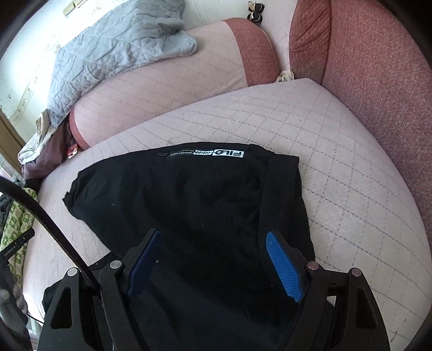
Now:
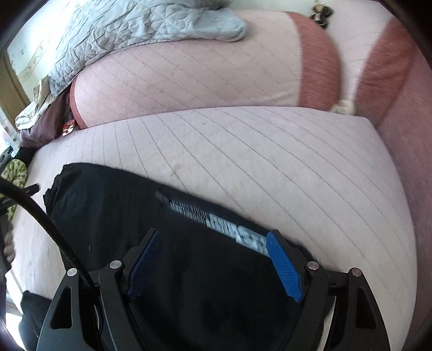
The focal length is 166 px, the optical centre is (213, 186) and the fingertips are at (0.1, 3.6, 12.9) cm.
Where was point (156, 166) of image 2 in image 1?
[155, 143]
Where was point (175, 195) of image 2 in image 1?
[172, 150]
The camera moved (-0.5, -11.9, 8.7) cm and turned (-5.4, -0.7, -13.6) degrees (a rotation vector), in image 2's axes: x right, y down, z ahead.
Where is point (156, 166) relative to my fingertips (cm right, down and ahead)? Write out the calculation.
In image 1: (155, 143)
Lens distortion: too large to triangulate
Depth by eye ≈ 24.3 cm
Right of the camera ≈ -8.7 cm
Down from the camera ≈ -3.1 cm
From the fingertips = (right, down, depth) − fingertips = (-8.7, -3.1, 24.3) − (0.1, 3.6, 12.9) = (-8.8, -6.7, 11.4) cm
If I closed now, would that point be between the fingertips? no
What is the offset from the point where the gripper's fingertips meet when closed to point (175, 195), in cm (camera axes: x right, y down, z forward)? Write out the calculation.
In image 1: (172, 150)
Lens distortion: small
With the camera's turn undone = (172, 150) rotated by (5.4, 0.7, 13.6) degrees = (185, 125)
Shift in y = 125 − 195 = -70 px
Pixels from centre = 125 − 186 = -61 px
Depth = (focal length × move down − pixels from centre × move ahead) / shift = (166 × (-11.9) − (-61) × 8.7) / (-70) = (-1975.4 − (-530.7)) / (-70) = -1444.7 / (-70) = 20.6 cm
Right of the camera = (x − centre x) × depth / focal length = (175 − 213) × 20.6 / 166 = -4.7 cm
Down from the camera = (y − centre y) × depth / focal length = (195 − 186) × 20.6 / 166 = 1.1 cm
From the fingertips = (right, down, depth) − fingertips = (-4.7, 1.1, 20.6) − (0.1, 3.6, 12.9) = (-4.8, -2.5, 7.7) cm
If I closed now, would that point be between the fingertips? no
